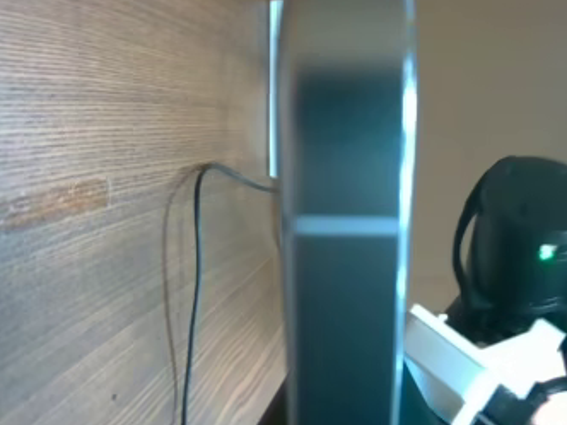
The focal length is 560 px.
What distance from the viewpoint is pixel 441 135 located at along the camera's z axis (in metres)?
0.977

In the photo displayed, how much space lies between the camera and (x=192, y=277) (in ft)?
1.422

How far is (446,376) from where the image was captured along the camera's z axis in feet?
0.624

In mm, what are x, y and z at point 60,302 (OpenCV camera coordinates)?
(-105, 43, 281)

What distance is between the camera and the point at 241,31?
1.704ft

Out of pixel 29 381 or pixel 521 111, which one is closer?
pixel 29 381

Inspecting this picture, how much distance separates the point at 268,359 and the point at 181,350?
0.267 m

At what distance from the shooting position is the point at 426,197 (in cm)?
100.6

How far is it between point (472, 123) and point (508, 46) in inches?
5.83

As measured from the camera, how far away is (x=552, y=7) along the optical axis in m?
0.893

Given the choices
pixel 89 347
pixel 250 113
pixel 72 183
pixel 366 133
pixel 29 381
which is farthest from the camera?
pixel 250 113

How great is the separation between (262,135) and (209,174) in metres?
0.159

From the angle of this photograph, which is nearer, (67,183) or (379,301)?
(379,301)

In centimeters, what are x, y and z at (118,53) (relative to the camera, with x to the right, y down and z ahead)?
(-9.1, -8.9, 31.7)

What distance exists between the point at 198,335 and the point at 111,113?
0.205m

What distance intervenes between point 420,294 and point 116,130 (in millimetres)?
835

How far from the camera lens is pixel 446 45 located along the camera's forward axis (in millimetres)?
945

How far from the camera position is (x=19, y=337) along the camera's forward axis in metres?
0.254

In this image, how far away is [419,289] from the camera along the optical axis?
3.438ft

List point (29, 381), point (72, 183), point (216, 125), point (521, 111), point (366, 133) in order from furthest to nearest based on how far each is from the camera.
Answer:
point (521, 111), point (216, 125), point (72, 183), point (29, 381), point (366, 133)

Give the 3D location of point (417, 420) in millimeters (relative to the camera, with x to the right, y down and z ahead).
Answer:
(17, 26, 68)

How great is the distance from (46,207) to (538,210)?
8.79 inches
